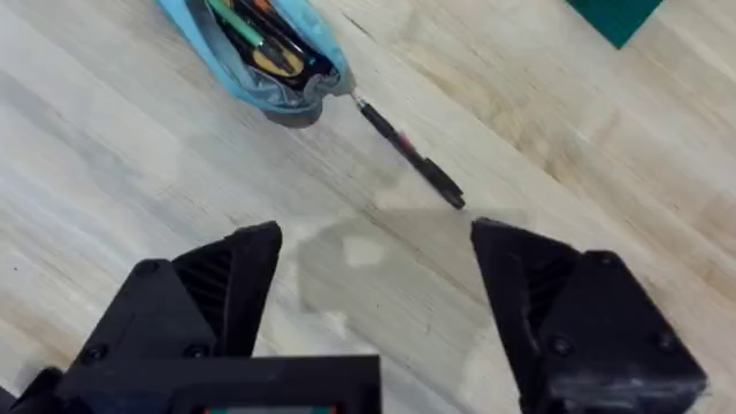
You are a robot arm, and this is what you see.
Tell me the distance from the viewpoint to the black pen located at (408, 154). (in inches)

15 in

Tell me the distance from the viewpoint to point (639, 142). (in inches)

16 in

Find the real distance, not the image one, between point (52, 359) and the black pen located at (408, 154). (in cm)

37 cm

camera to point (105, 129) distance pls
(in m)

0.38 m

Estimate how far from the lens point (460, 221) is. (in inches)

15 in

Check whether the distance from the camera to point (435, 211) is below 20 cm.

no

